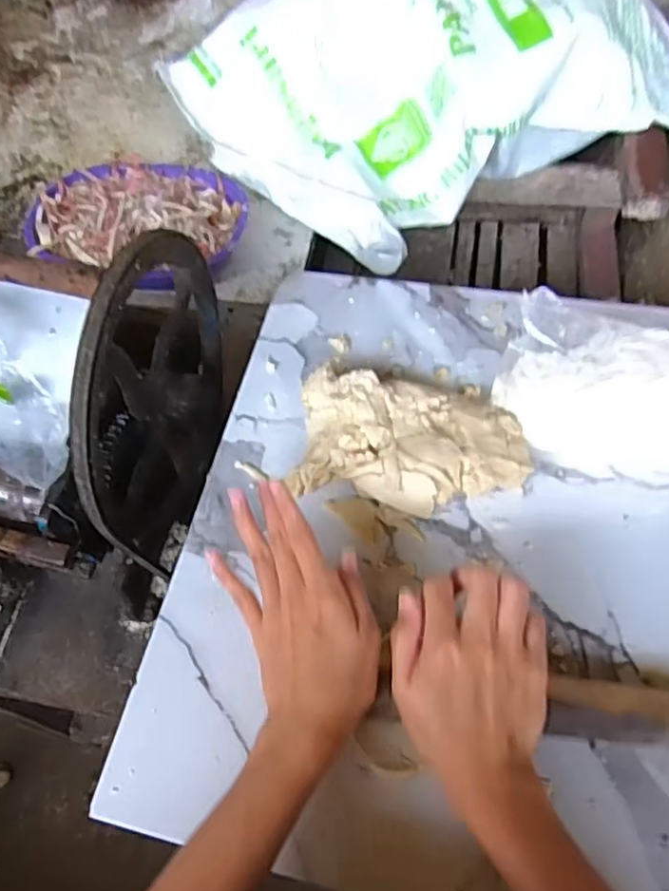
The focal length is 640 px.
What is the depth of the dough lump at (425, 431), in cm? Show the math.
Endpoints: (305, 425), (533, 470)
True size ≈ 17.4 cm
Apparent size = √((533 - 305)² + (470 - 425)²) = 232 px
Depth = focal length · true size / apparent size = 640 · 17.4 / 232 = 48.0 cm
